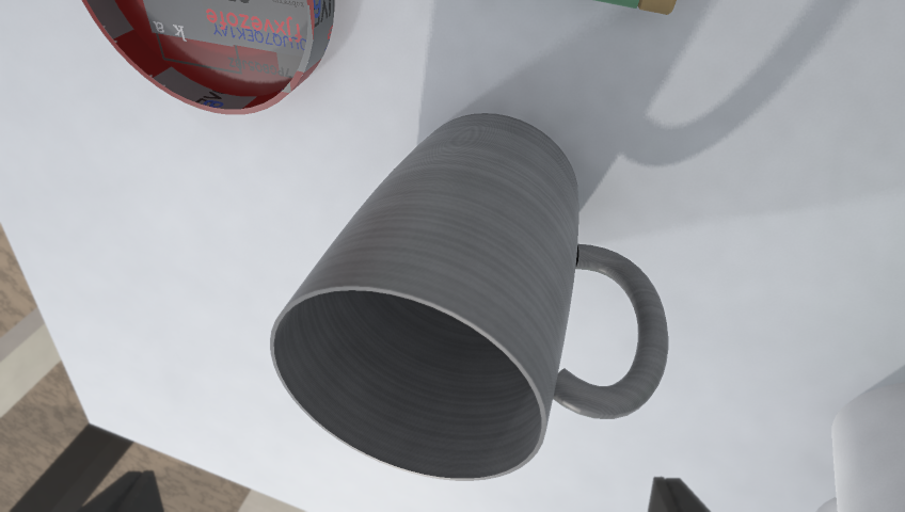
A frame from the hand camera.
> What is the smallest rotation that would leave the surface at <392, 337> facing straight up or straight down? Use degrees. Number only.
88
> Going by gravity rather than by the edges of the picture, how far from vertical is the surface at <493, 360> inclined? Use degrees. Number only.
2
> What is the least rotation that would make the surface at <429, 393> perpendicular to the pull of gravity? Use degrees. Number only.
89
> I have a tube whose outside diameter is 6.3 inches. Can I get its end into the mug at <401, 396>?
No
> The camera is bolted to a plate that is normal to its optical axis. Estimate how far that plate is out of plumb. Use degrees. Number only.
47
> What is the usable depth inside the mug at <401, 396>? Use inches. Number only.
4.1
